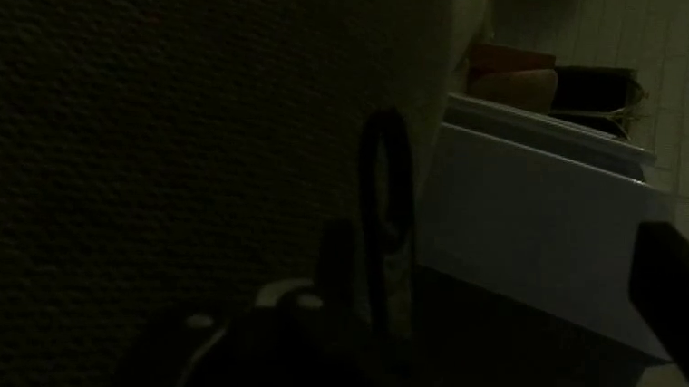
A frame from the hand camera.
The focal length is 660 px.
Operator: How far into the scene is the brown woven-fabric sofa at column 103, row 124, counting from the camera? In metres, please. Tell me briefly.
Robot: 0.161 meters, roughly.
Operator: Which one is closer up, the white box-shaped cabinet at column 539, row 224 or the spot at column 69, row 286? Tell me briefly.
Robot: The spot at column 69, row 286 is nearer the lens.
Operator: Compared with the spot at column 45, row 34, is the spot at column 1, row 360 closer to the camera? Answer yes or no.
Robot: yes
Operator: In terms of distance from the camera, by what margin does the spot at column 368, row 5 exceed the spot at column 67, row 317? In metres, please. Tell me briefly.
Robot: Just about 0.087 meters.
Operator: Please tell me the depth of the spot at column 397, row 83 as seen from the camera. In metres, please. Tell me briefly.
Robot: Its depth is about 0.247 meters.
Operator: Where along the depth axis is the spot at column 303, row 317, counting from the camera? In metres, please. Tell me briefly.
Robot: The camera is 0.116 meters from the spot at column 303, row 317.
Operator: Not the pixel distance, the real one: how far is the brown woven-fabric sofa at column 103, row 124 from the white box-shaped cabinet at column 539, row 224? In metres, please. Tell me briefly.
Robot: About 0.312 meters, straight-line.
